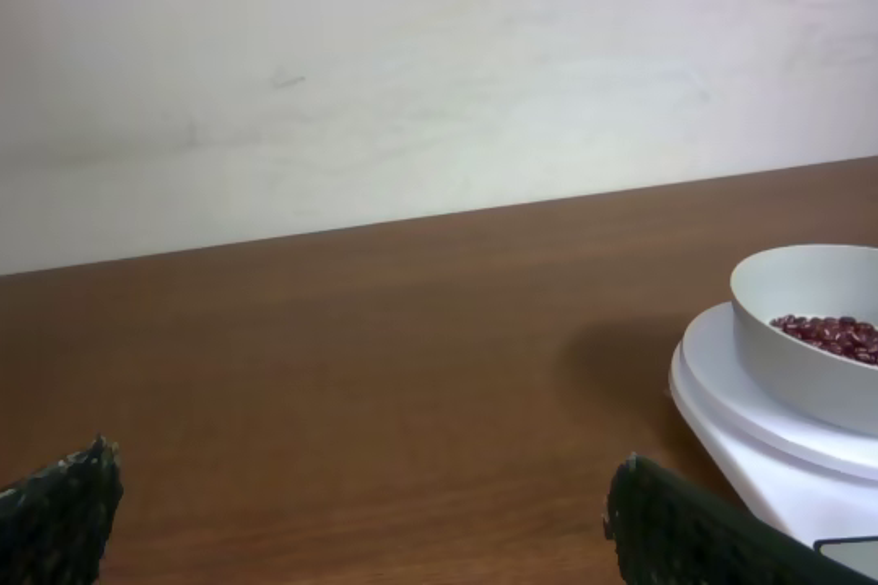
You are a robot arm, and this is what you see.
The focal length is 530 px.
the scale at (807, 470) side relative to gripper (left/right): Right.
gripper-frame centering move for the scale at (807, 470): 0.207 m to the right, 0.113 m down.
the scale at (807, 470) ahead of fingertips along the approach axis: 0.116 m.
